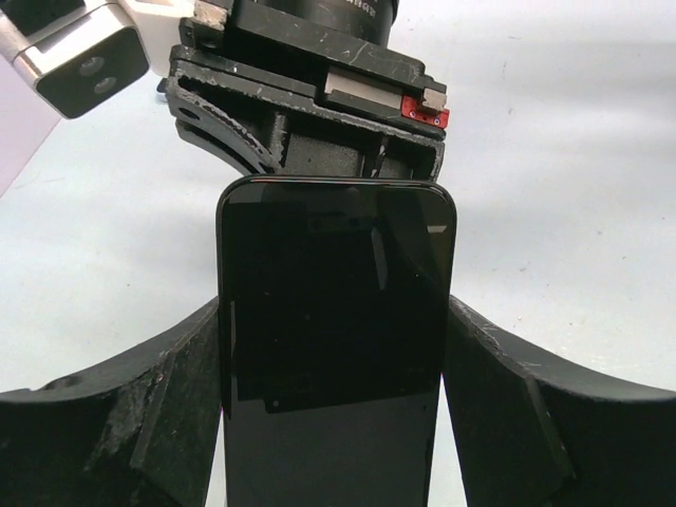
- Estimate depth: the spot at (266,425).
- 13.4 centimetres
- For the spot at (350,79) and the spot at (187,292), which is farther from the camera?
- the spot at (187,292)
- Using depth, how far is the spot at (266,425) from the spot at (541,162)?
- 32.2 centimetres
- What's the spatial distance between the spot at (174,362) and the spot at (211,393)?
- 3.0 centimetres
